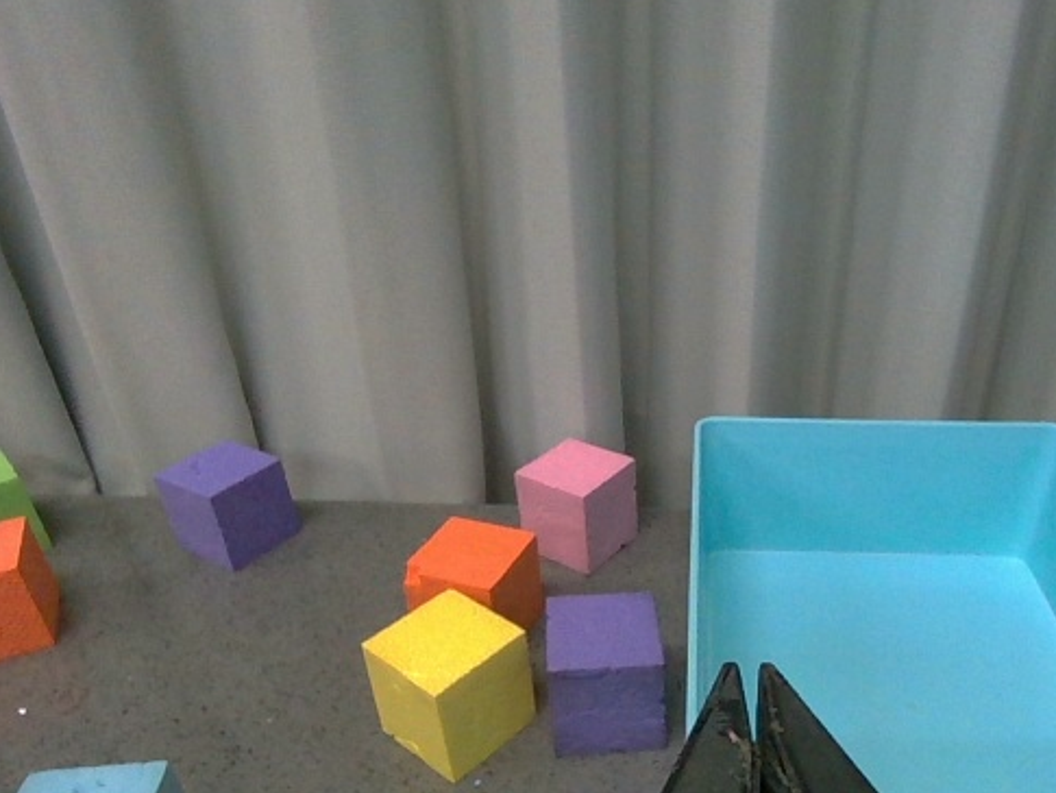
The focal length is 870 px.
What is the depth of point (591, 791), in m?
0.43
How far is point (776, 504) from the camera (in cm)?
59.7
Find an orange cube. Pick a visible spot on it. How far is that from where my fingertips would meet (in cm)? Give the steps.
Where the fingertips would meet: at (722, 687), depth ~ 10.0 cm
Orange cube: at (7, 584), depth ~ 50.4 cm
Forward = object depth - fingertip depth = 50.4 - 10.0 = 40.4 cm
Right of the fingertips ~ -38.8 cm
Down from the fingertips ~ 3.2 cm
Straight-line distance = sqrt(forward**2 + right**2 + down**2) = sqrt(40.4**2 + (-38.8)**2 + 3.2**2) = 56.1 cm
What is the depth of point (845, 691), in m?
0.49
